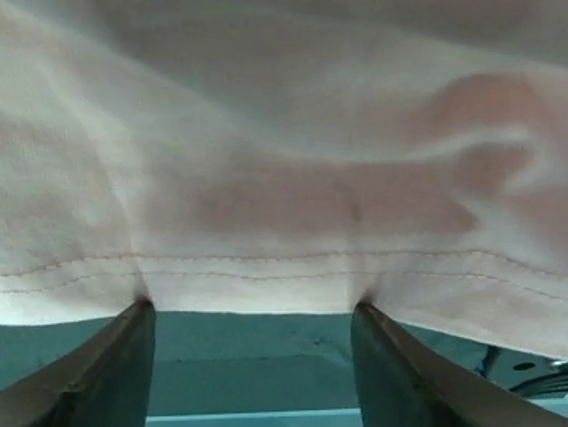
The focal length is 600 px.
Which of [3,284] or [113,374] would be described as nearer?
[113,374]

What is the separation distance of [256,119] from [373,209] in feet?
0.103

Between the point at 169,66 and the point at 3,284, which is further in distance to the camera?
the point at 3,284

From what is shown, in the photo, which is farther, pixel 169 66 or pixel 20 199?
pixel 20 199

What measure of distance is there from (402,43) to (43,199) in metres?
0.075

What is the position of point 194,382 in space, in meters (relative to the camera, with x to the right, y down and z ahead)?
(-0.030, 0.056, 0.195)

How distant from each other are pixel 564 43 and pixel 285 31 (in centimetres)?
4.2

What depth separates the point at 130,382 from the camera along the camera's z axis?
0.388 feet

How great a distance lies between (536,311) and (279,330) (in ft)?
0.218

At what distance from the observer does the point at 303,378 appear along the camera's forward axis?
0.194 m

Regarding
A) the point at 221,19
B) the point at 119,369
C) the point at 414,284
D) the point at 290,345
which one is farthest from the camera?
the point at 290,345

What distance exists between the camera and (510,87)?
0.328 feet

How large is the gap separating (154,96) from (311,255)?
0.156 ft

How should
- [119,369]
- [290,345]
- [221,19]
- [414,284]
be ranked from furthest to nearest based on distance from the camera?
[290,345] → [414,284] → [119,369] → [221,19]

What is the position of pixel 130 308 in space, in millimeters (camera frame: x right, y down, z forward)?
(-36, 22, 138)

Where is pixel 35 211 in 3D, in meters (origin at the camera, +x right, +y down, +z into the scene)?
(-0.050, 0.000, 0.119)

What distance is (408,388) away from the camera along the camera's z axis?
96mm

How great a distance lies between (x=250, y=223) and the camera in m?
0.122

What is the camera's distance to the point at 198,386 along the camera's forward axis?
0.198 metres

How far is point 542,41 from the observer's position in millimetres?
92

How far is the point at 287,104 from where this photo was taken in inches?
3.94

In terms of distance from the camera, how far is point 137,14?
0.087 m
